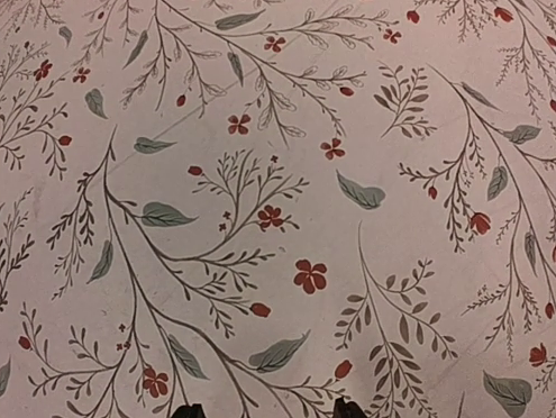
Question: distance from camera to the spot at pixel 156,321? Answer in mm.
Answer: 184 mm

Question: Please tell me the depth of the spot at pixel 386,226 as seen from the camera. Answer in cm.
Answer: 18.7 cm

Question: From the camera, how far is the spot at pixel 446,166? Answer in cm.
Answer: 19.3 cm

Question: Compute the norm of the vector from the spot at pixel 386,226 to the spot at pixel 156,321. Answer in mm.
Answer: 127 mm

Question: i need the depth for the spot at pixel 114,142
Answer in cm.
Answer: 22.0 cm

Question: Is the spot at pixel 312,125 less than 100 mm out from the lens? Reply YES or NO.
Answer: NO

